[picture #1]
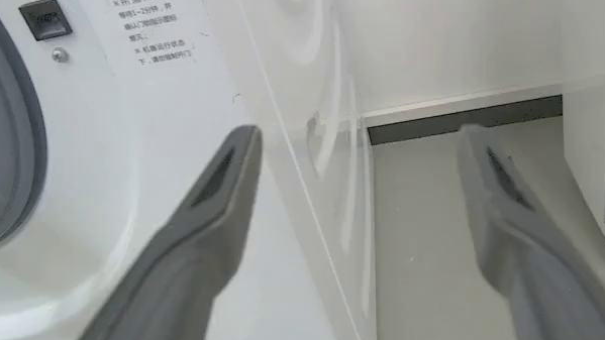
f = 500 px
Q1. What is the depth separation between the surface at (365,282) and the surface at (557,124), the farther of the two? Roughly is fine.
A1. 225 mm

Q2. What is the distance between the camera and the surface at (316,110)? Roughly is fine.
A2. 468 mm

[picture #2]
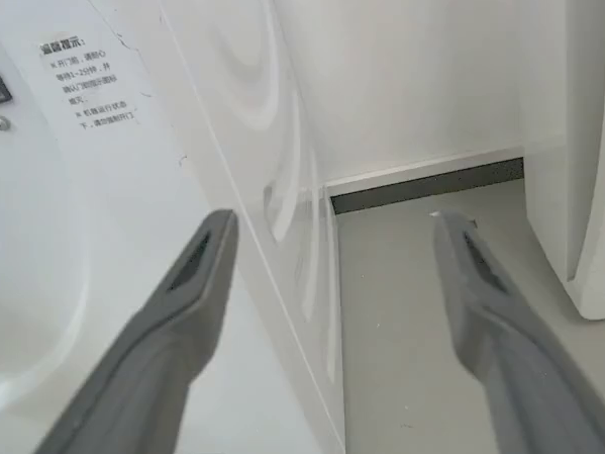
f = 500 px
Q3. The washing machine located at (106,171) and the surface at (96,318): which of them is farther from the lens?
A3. the surface at (96,318)

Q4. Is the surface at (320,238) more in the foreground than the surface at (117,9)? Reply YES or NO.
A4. NO

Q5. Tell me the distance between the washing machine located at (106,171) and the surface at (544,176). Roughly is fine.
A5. 508 mm

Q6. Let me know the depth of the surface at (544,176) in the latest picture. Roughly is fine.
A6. 590 mm

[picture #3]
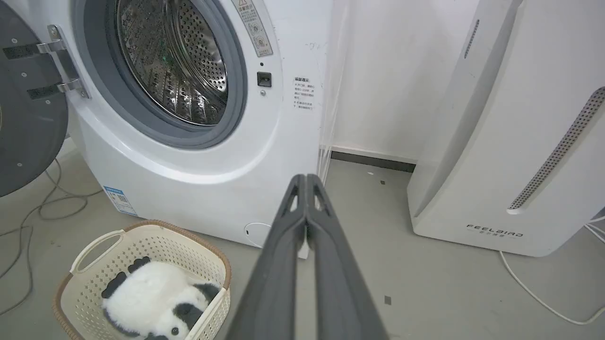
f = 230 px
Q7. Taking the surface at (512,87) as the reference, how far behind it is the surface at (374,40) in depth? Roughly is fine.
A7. 321 mm

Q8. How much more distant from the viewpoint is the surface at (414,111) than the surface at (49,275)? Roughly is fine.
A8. 234 mm

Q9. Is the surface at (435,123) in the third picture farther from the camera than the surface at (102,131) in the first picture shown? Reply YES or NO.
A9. YES

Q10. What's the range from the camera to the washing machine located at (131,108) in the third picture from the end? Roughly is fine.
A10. 295 mm

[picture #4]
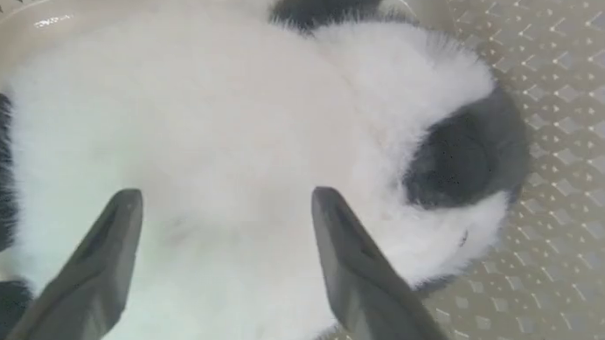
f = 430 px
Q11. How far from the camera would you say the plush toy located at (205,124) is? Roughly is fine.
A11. 124 mm

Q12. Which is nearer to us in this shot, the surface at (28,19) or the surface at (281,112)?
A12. the surface at (281,112)

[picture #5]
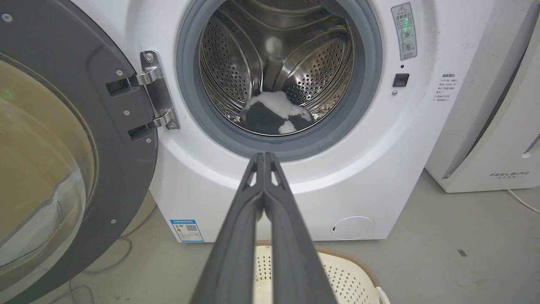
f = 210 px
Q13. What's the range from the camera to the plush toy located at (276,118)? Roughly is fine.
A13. 592 mm

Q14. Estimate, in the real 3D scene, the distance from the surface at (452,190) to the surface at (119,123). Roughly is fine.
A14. 995 mm

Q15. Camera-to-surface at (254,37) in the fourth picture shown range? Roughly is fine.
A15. 137 mm

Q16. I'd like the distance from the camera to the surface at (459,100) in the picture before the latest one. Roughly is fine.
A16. 156 mm

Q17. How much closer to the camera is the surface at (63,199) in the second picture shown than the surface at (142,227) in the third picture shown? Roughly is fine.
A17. 224 mm

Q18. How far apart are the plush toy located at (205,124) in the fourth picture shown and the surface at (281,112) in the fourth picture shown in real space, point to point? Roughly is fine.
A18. 23 mm

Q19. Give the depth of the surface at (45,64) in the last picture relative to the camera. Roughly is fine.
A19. 227 mm

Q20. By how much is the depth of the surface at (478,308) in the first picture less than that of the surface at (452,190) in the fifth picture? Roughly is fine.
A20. 100 mm

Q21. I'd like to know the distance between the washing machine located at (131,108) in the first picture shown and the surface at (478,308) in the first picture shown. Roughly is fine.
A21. 489 mm

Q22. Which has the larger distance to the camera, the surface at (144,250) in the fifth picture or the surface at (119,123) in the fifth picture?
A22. the surface at (144,250) in the fifth picture

